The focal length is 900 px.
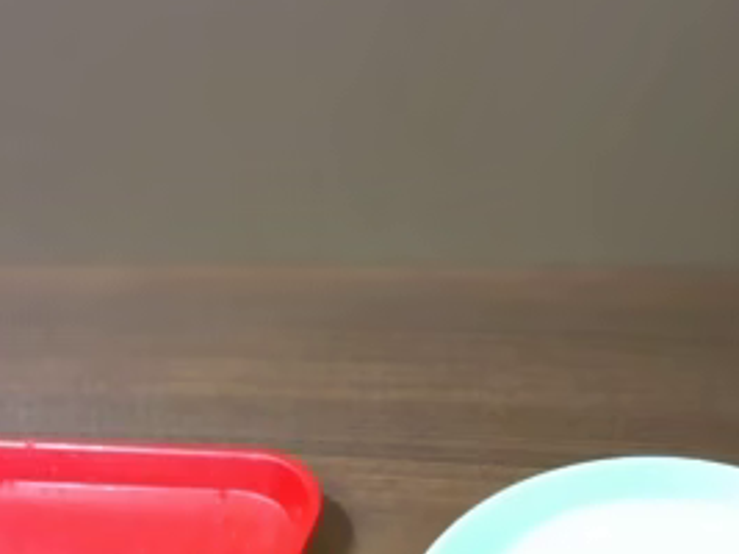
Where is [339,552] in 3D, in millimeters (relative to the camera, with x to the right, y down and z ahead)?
(-11, 117, 385)

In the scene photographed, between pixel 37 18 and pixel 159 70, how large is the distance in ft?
0.284

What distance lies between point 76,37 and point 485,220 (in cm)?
30.2

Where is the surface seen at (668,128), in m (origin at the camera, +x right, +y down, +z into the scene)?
(0.195, -0.097, 0.565)

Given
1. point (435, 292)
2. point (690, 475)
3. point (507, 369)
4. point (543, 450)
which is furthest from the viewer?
point (435, 292)

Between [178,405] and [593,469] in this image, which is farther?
[178,405]

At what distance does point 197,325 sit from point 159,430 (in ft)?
0.401

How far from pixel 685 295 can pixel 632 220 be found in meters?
0.067

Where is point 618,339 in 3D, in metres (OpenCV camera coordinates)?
(0.149, 0.037, 0.519)

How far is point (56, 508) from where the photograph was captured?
0.435 meters

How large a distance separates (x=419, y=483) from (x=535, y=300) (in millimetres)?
196

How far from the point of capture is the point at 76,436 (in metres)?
0.497

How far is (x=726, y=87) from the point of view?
54.4cm

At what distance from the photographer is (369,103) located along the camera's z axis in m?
0.611

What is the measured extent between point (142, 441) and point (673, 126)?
370mm

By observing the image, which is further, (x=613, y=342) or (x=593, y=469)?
(x=613, y=342)

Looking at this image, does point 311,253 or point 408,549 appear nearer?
point 408,549

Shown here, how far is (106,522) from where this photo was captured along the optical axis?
42.1cm

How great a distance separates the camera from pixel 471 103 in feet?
1.946

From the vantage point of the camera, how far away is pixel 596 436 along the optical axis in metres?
0.435

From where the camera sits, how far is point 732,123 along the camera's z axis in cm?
55.2

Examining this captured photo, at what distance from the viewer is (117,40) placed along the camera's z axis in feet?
2.093

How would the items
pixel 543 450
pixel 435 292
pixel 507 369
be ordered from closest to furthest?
1. pixel 543 450
2. pixel 507 369
3. pixel 435 292
